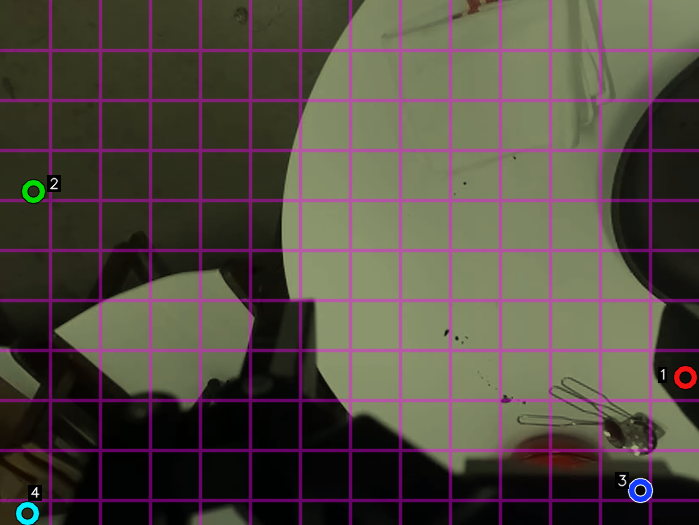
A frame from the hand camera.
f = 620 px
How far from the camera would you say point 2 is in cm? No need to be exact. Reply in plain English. Roughly 165 centimetres.
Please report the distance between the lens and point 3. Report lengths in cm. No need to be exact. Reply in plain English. I'd say 9 centimetres.
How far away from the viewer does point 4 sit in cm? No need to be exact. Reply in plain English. Looks like 134 centimetres.
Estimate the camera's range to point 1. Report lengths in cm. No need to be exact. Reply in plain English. 15 centimetres, roughly.
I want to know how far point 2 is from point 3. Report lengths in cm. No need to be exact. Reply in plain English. It's about 179 centimetres.
